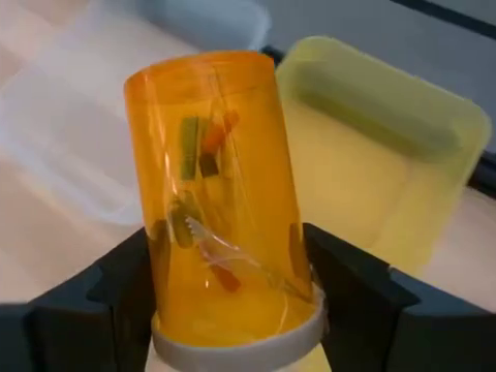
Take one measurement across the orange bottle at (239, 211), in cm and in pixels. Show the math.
Real size ~ 3.7 cm
Opposite edges: (144, 223), (296, 205)
Apparent size = sqrt((296 - 144)**2 + (223 - 205)**2) = 153 px
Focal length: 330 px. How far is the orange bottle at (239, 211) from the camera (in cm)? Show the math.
Depth = focal length * real size / apparent size = 330 * 3.7 / 153 = 8.0 cm
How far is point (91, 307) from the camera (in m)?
0.06
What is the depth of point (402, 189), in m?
0.25
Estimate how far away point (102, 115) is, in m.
0.29
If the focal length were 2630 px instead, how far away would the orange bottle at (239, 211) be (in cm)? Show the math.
Depth = focal length * real size / apparent size = 2630 * 3.7 / 153 = 63.6 cm
